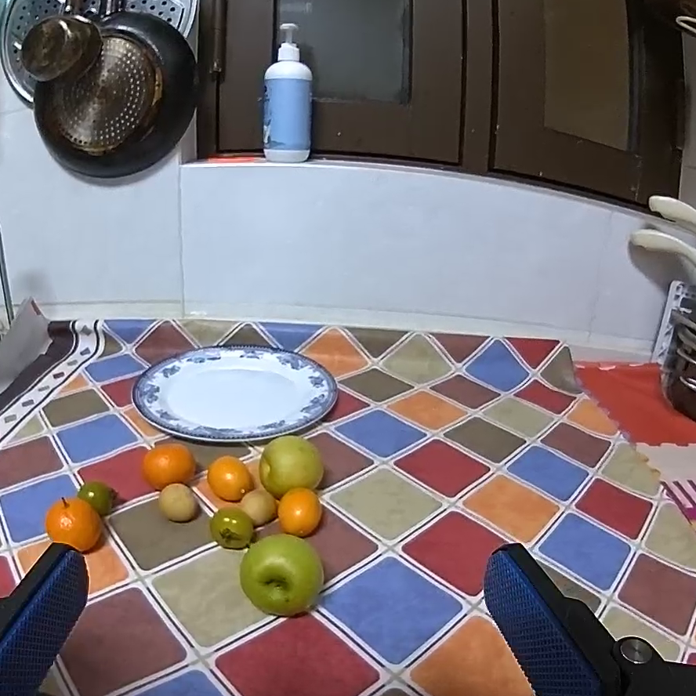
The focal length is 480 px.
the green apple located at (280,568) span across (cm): 4.8
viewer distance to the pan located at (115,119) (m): 0.481
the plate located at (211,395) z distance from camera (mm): 523
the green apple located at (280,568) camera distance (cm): 25.9
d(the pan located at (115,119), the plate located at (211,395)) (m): 0.355
